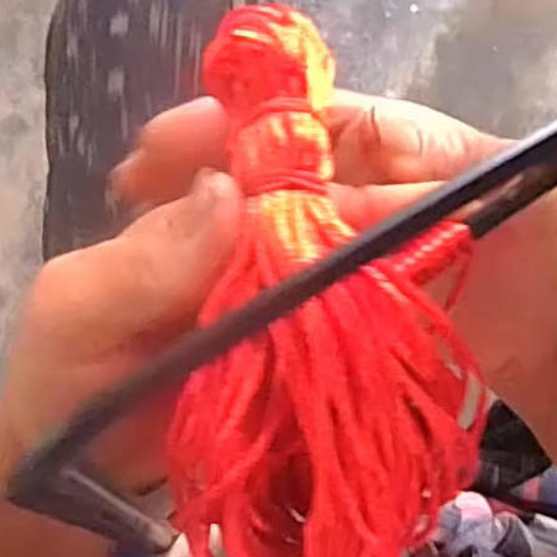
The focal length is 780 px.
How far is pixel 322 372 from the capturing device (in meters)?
0.17

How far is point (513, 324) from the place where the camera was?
0.27 metres

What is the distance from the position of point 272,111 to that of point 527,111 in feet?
2.32

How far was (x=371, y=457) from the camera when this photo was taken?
0.585 feet

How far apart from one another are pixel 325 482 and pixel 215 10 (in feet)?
1.02

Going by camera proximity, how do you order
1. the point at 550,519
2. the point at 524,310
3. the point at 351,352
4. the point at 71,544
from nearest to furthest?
the point at 351,352, the point at 524,310, the point at 71,544, the point at 550,519

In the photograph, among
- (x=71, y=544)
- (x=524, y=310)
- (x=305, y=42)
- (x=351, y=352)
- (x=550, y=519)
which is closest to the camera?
(x=351, y=352)

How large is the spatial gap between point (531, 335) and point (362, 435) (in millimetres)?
115

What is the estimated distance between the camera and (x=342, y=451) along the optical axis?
17.5 centimetres

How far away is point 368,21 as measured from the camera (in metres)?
0.86

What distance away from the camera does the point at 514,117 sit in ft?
2.73

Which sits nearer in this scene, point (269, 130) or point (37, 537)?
point (269, 130)

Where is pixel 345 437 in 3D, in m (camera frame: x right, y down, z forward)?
(0.015, 0.036, 0.175)

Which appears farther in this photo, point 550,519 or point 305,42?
point 550,519

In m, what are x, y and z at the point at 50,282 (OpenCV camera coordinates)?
(-0.059, 0.001, 0.201)

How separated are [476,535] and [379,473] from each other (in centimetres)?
20.0

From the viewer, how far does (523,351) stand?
274 millimetres

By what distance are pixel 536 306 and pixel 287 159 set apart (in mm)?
117

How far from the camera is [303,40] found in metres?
0.20

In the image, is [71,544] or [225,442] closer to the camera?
[225,442]

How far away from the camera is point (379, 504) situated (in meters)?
0.18

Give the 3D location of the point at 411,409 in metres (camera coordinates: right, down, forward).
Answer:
(0.032, 0.031, 0.184)
